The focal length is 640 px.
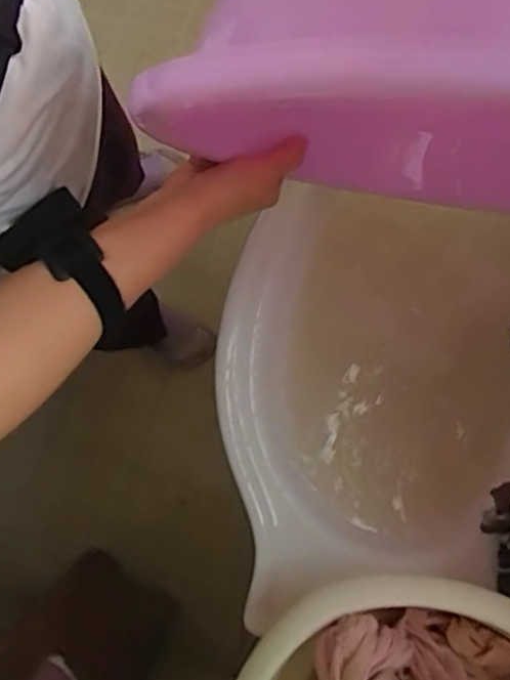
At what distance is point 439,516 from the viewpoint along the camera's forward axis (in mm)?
603

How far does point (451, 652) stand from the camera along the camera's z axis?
1.624ft

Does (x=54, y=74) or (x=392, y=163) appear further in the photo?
(x=392, y=163)

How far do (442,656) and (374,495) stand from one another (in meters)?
0.14

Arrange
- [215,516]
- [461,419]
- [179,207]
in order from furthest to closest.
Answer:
[215,516], [461,419], [179,207]

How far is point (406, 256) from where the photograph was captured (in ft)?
2.06

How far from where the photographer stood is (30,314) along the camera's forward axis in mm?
396

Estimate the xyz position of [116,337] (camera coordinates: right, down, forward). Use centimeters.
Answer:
(-23.7, -1.5, 110.9)

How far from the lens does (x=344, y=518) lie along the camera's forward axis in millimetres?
599

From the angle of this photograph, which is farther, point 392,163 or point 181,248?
point 392,163

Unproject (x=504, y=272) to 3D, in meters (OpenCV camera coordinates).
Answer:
(0.243, -0.070, 0.620)

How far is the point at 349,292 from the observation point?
62.3 cm

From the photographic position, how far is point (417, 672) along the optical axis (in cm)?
48.7

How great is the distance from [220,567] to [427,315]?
2.506ft

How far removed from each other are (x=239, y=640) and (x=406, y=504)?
27.43 inches

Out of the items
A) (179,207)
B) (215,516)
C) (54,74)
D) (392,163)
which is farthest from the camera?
(215,516)

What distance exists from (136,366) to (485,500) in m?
0.82

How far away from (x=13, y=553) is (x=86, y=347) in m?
1.00

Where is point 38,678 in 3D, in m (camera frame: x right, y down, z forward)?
(-0.216, 0.327, 0.703)

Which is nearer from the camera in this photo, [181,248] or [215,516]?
[181,248]

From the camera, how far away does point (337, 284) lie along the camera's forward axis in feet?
2.04

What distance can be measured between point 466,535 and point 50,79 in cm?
50.4

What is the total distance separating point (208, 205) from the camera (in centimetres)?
45.9
